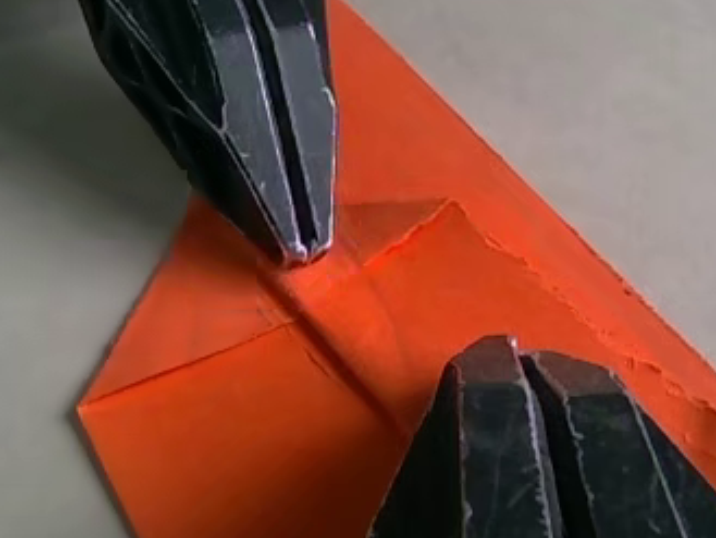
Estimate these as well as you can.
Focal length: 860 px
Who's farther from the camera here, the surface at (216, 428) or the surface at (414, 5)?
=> The surface at (414, 5).
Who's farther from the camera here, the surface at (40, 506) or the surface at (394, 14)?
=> The surface at (394, 14).
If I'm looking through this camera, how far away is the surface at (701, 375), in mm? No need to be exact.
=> Approx. 114 mm.
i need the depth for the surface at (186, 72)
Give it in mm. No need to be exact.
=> Approx. 114 mm.
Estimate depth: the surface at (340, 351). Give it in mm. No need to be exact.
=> Approx. 114 mm.
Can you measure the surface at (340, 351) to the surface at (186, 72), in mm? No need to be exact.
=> Approx. 41 mm.
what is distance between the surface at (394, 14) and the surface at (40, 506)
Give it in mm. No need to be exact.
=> Approx. 110 mm.
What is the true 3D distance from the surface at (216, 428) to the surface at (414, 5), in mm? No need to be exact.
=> Approx. 100 mm.
